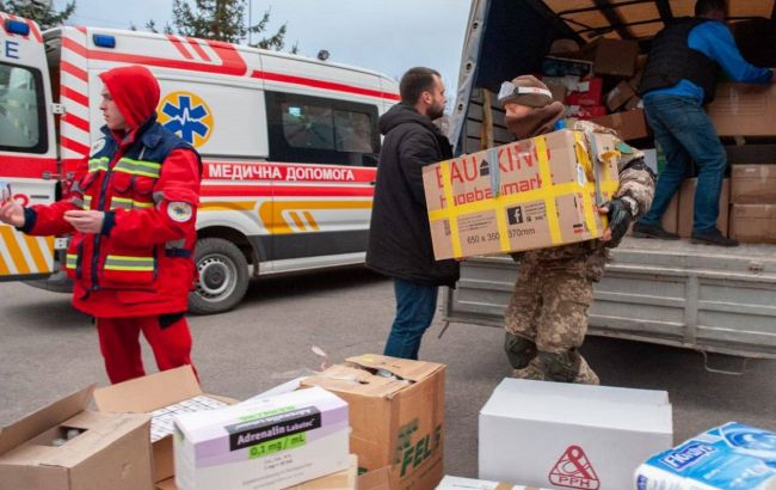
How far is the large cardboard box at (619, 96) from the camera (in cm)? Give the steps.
Endpoints: (607, 110), (632, 86)
Physical span ~ 30.0 cm
Apparent span = sqrt((632 - 607)**2 + (110 - 86)**2) = 35 px
Focal length ~ 660 px
Distance from the camera = focal length * physical span / apparent span = 660 * 30.0 / 35 = 565.7 cm
